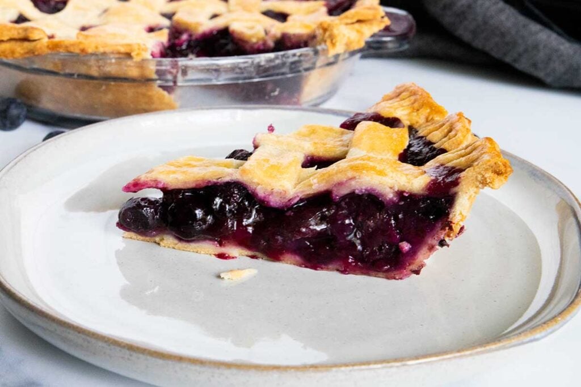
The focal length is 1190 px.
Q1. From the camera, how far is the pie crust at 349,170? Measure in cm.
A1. I'd estimate 35.8 cm.

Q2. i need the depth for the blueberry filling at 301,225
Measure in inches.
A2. 14.3 in, roughly.

